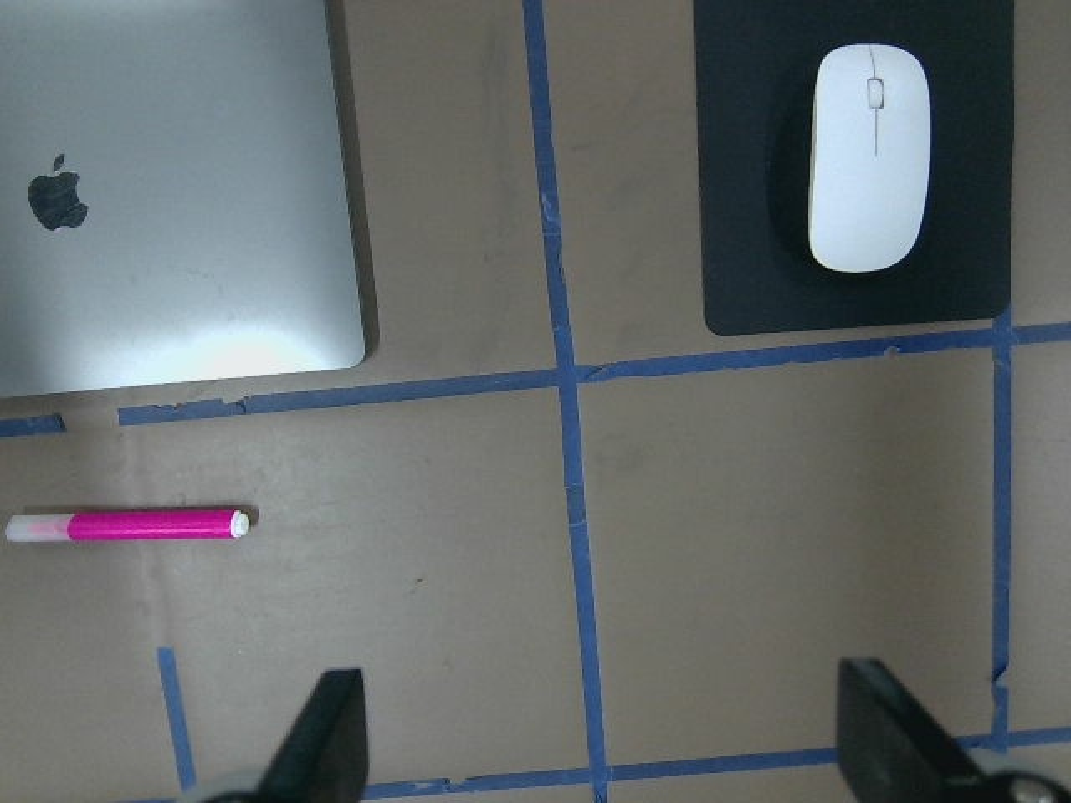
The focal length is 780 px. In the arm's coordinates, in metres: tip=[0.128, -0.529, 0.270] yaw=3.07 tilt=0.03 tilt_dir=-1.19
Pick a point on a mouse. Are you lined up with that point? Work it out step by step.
Mouse: pixel (869, 159)
Going straight down, the gripper lands at: (568, 463)
Offset right in the image ≈ 0.151 m
Offset up in the image ≈ 0.155 m
Image right, in the arm's axes = (cos(yaw), sin(yaw)) = (cos(3.07), sin(3.07)) = (-0.997, 0.072)
Image up, in the arm's axes = (-sin(yaw), cos(yaw)) = (-0.072, -0.997)
Move = offset right · image right + offset up · image up = 0.151 · (-0.997, 0.072) + 0.155 · (-0.072, -0.997) = (-0.162, -0.144) m
Target = tip + move = (0.128, -0.529) + (-0.162, -0.144) = (-0.034, -0.673) m
Distance to move = √((-0.162)² + (-0.144)²) = 0.217 m
Lined up (within 0.02 m)? 0.217 ≥ 0.02, so no
